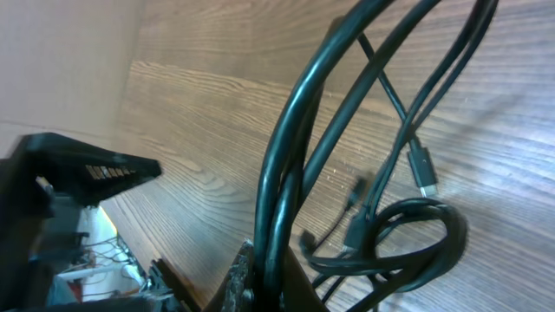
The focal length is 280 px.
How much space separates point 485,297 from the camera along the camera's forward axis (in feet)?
0.705

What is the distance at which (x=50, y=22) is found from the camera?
2.085 feet

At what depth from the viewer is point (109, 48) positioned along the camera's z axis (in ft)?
2.400

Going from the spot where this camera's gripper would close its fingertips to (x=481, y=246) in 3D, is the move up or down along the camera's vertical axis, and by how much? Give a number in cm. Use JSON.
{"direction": "down", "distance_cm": 3.8}

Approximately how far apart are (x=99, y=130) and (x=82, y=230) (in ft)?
11.272

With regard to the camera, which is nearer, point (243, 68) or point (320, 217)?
point (320, 217)

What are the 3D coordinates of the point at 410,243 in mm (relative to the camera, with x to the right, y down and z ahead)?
(123, 81, 254)

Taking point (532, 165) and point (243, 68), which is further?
point (243, 68)

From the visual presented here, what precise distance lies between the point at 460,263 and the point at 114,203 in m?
0.774

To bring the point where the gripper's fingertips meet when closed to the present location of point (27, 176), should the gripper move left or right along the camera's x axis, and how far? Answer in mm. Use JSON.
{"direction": "left", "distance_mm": 157}

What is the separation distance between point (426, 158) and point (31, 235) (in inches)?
11.91

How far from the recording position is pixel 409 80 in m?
0.270

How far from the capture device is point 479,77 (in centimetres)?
23.3

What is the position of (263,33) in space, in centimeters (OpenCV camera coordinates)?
(-1.8, -18.1, 41.9)

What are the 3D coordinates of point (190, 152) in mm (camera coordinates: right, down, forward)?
(-156, -4, 518)

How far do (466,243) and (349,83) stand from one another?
0.190m

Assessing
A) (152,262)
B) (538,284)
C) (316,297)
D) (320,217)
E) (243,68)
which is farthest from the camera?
(152,262)

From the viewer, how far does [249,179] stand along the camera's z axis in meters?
0.404

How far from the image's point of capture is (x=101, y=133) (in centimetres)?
77.2

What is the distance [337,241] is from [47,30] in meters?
0.772

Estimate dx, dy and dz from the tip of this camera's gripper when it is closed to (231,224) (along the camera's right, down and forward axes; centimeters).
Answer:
(-6.4, 6.9, 32.4)

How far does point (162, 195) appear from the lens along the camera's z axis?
1.874 feet

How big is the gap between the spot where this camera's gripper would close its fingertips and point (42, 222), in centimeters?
18.7

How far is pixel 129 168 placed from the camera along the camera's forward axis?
0.205m

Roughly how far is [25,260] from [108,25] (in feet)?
2.392

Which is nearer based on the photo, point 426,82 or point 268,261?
point 268,261

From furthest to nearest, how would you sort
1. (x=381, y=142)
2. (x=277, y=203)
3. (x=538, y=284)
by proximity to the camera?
(x=381, y=142) > (x=538, y=284) > (x=277, y=203)
